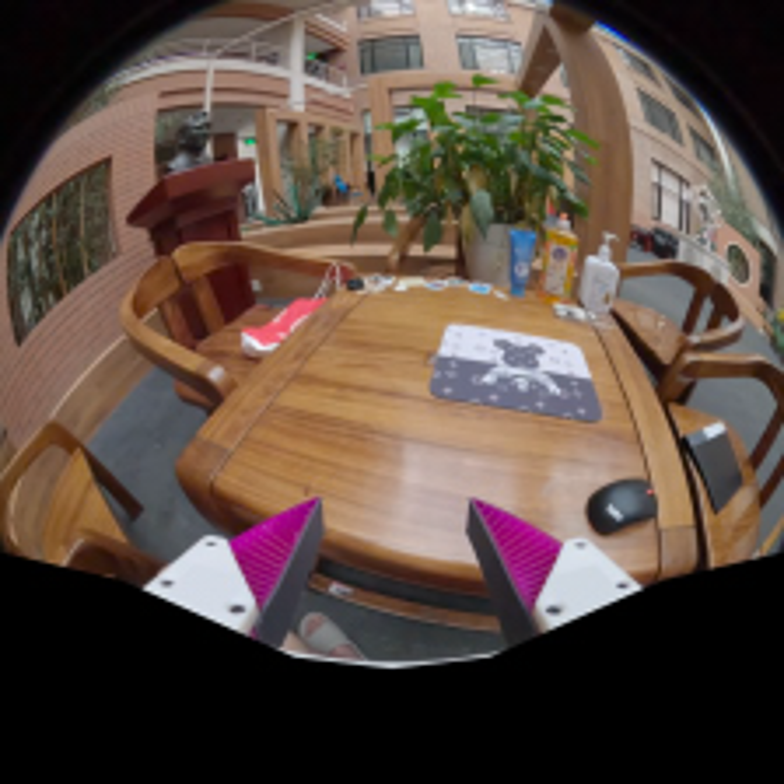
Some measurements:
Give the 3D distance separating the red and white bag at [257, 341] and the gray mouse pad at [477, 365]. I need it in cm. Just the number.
59.4
